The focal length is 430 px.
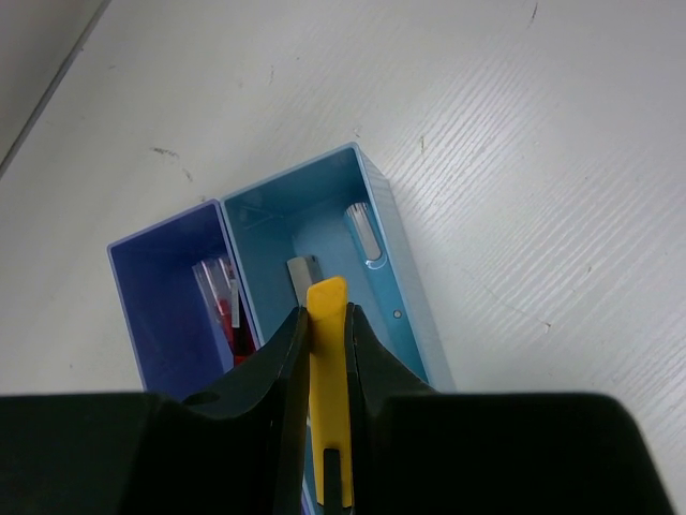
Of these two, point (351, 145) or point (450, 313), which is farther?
point (450, 313)

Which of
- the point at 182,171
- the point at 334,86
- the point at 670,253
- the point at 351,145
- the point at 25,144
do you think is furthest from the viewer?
the point at 25,144

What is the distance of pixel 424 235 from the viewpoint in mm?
251

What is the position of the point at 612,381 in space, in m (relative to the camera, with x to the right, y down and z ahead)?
(0.140, 0.063, 0.220)

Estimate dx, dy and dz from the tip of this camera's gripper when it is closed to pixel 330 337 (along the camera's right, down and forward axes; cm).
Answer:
(0.1, 0.5, -1.4)

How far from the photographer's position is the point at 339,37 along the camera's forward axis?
0.886 ft

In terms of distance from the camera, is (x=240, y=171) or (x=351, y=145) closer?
(x=351, y=145)

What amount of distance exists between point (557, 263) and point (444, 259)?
61mm

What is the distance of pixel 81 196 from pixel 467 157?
0.957 feet

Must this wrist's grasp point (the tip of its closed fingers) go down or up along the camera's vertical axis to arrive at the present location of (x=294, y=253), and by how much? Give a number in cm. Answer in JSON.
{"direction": "up", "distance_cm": 2.3}

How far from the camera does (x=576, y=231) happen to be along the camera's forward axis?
8.92 inches

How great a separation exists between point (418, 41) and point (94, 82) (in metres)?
0.254

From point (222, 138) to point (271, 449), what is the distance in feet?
0.869

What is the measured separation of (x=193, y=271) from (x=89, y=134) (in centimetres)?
15.4

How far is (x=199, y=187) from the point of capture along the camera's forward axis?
0.298 meters

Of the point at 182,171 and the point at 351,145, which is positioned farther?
the point at 182,171

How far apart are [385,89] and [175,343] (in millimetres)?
198

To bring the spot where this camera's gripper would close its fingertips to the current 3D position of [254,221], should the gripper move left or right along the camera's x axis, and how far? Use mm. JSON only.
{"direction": "left", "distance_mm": 44}

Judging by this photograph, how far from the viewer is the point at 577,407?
0.108 feet

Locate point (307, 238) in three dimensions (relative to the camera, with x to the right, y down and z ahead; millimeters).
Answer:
(-24, -14, 266)

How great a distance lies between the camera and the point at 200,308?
0.280 metres

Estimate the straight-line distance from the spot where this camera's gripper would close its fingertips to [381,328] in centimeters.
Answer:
10.6

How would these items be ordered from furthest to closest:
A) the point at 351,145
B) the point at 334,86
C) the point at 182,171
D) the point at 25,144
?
the point at 25,144, the point at 182,171, the point at 334,86, the point at 351,145

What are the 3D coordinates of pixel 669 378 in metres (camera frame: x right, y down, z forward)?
(0.164, 0.060, 0.212)

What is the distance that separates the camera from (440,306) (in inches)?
9.72

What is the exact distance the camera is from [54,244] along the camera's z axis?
1.110ft

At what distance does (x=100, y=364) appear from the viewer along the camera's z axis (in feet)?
1.052
